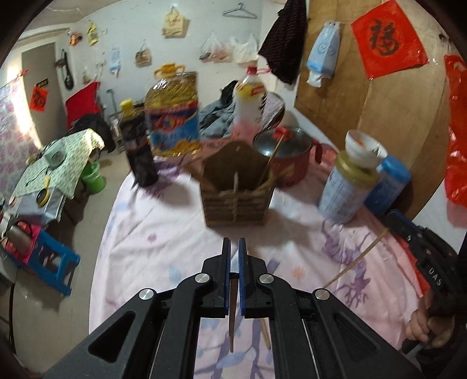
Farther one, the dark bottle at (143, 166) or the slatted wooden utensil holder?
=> dark bottle
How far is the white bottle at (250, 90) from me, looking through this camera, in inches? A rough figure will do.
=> 18
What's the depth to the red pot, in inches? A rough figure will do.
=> 17
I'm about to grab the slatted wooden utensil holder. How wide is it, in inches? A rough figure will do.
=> 6
